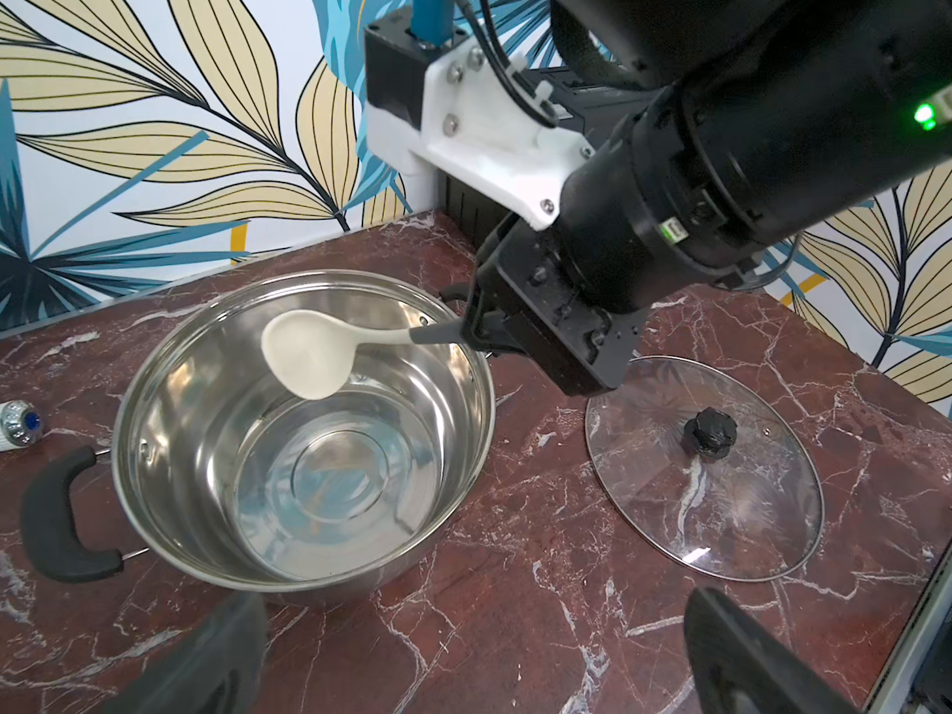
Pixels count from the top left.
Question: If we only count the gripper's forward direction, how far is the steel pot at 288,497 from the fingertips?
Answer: Ignoring sideways offset, the steel pot is ahead of the fingertips along the approach axis by 23.5 centimeters.

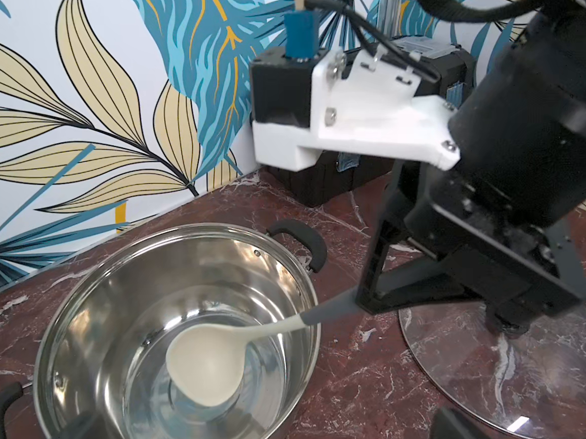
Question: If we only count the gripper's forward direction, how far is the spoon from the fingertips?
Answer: Ignoring sideways offset, the spoon is ahead of the fingertips along the approach axis by 18.1 centimeters.

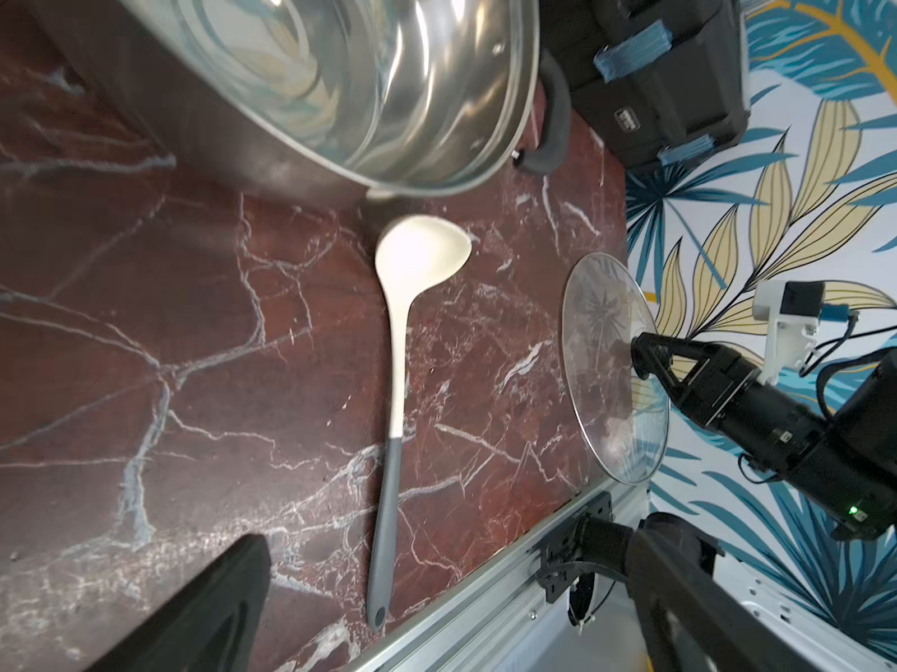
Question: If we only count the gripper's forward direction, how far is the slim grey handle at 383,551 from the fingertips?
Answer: Ignoring sideways offset, the slim grey handle at 383,551 is ahead of the fingertips along the approach axis by 11.9 centimeters.

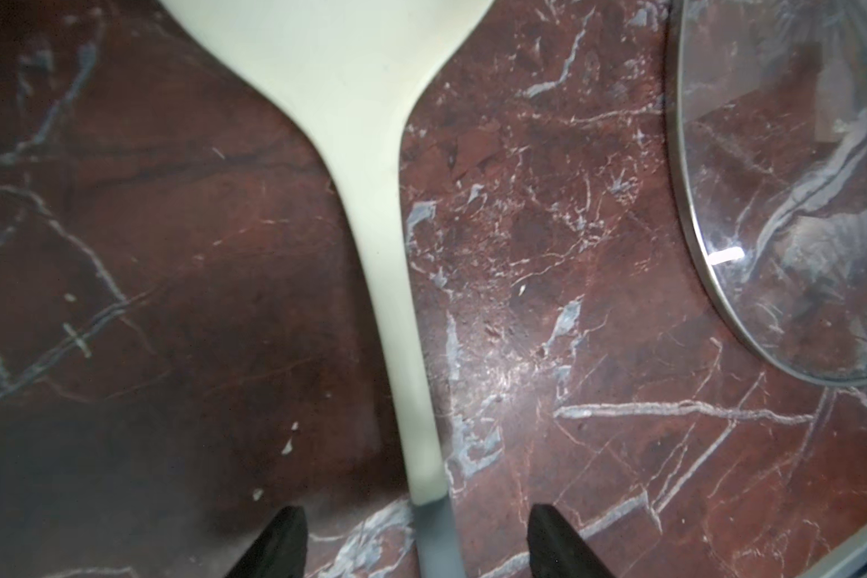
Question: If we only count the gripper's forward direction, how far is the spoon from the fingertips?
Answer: Ignoring sideways offset, the spoon is ahead of the fingertips along the approach axis by 4.7 centimeters.

